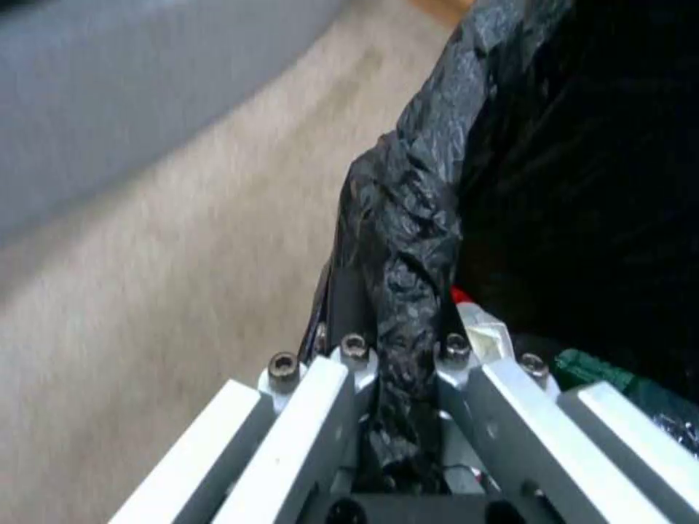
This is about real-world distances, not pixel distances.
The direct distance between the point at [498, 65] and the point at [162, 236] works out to 18.4 inches.
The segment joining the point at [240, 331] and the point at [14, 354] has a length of 9.4 inches.
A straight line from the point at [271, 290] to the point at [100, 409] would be 8.4 inches long.
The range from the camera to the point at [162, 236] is 18.9 inches.
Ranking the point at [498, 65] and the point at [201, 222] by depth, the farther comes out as the point at [201, 222].
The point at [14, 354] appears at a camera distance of 15.2 inches.
